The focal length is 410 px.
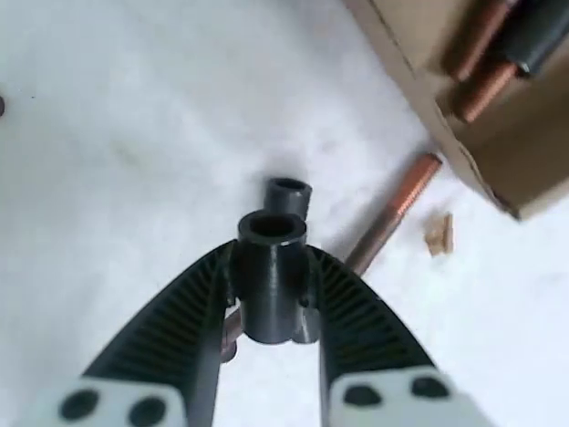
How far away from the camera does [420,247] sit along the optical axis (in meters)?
0.186

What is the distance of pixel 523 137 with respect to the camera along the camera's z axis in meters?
0.165

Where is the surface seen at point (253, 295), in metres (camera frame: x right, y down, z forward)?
(-0.009, 0.024, 0.121)

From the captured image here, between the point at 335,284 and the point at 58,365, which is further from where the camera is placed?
the point at 58,365

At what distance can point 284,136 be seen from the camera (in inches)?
6.58

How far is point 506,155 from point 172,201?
138 millimetres

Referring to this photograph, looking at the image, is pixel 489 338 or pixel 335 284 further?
pixel 489 338

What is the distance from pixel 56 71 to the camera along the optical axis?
0.516ft

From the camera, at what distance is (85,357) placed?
0.196 m

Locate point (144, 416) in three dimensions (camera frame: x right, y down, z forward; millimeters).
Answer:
(-25, 36, 73)

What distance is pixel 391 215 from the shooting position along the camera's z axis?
17.5 centimetres

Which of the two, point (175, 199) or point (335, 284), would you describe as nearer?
point (335, 284)

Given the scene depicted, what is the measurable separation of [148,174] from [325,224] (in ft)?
0.257

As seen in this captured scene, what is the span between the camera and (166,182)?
0.566 ft

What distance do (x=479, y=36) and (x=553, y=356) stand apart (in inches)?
6.34

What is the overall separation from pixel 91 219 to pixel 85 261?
0.065ft

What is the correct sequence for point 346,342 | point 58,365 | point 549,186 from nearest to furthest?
point 346,342, point 549,186, point 58,365

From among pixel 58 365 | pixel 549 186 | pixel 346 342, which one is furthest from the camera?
pixel 58 365

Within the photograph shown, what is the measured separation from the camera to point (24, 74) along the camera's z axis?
157mm

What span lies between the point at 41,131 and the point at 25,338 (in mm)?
96

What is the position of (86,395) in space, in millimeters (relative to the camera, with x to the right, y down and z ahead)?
(-36, 33, 75)

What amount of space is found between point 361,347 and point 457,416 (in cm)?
2.4

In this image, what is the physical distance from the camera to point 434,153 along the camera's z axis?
0.565 ft
